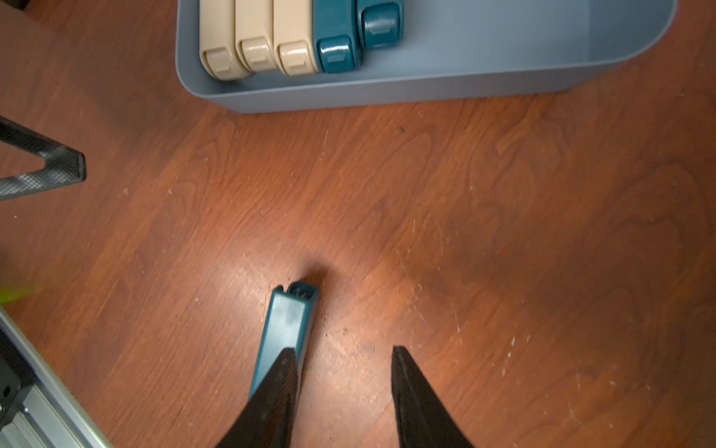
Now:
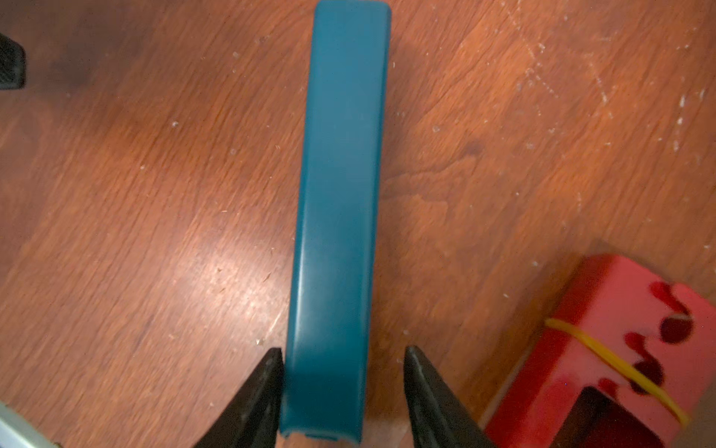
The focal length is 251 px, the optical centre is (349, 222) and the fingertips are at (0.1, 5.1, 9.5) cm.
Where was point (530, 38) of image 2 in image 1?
[413, 279]
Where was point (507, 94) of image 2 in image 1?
[393, 315]
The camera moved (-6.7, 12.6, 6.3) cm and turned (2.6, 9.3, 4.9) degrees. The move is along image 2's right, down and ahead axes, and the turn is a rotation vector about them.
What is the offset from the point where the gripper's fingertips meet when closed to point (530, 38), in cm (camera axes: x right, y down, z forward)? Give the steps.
Same point in image 1: (413, 279)
Lens distortion: small
Corrected for the turn = (413, 279) rotated by (-2.6, -9.3, -4.9) degrees = (376, 285)
Shift in y = 285 - 38 = 247 px
Pixels from centre = 285 - 222 = 63 px
Depth = (focal length * move down - pixels from centre * move ahead) / shift = (251 * 12.6 - 63 * 6.3) / 247 = (3162.6 - 396.9) / 247 = 2765.7 / 247 = 11.2 cm
Right of the camera ≈ 8.1 cm
Down from the camera ≈ -7.6 cm
Offset = (right, down, depth) - fingertips = (8.1, -7.6, 11.2) - (0.1, 5.1, 9.5) = (8.0, -12.7, 1.7) cm
Between the fingers? no
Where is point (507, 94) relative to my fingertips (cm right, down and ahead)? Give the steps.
Same point in image 1: (393, 315)
Lens distortion: small
Corrected for the turn = (393, 315) rotated by (-2.6, -9.3, -4.9) degrees = (360, 324)
Shift in y = 324 - 94 = 230 px
Pixels from centre = 324 - 222 = 102 px
Depth = (focal length * move down - pixels from centre * move ahead) / shift = (251 * 12.6 - 102 * 6.3) / 230 = (3162.6 - 642.6) / 230 = 2520 / 230 = 11.0 cm
Right of the camera ≈ 7.0 cm
Down from the camera ≈ -5.2 cm
Offset = (right, down, depth) - fingertips = (7.0, -5.2, 11.0) - (0.1, 5.1, 9.5) = (6.9, -10.3, 1.5) cm
Between the fingers? no
